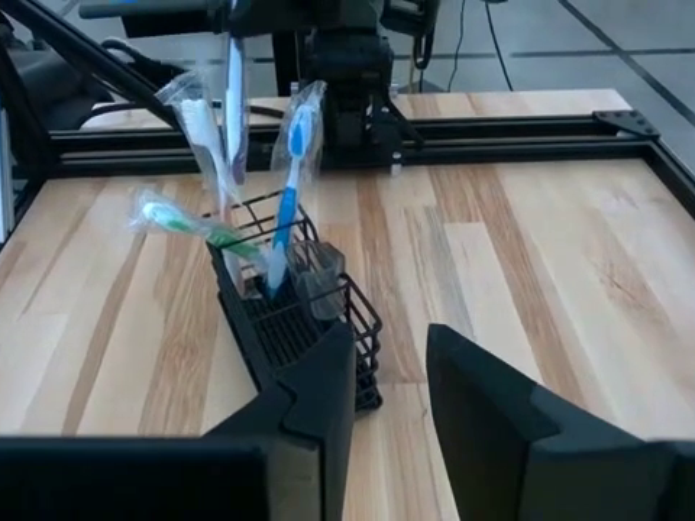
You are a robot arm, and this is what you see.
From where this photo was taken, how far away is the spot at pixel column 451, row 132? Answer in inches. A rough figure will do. 24 in.
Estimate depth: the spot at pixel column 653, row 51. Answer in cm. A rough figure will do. 295 cm.
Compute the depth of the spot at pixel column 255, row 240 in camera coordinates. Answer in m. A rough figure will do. 0.35 m.
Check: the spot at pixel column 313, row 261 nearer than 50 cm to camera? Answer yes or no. Yes.
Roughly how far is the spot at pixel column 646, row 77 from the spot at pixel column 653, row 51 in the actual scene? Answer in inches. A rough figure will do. 17 in.
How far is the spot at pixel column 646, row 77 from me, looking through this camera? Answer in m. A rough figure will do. 2.70 m.
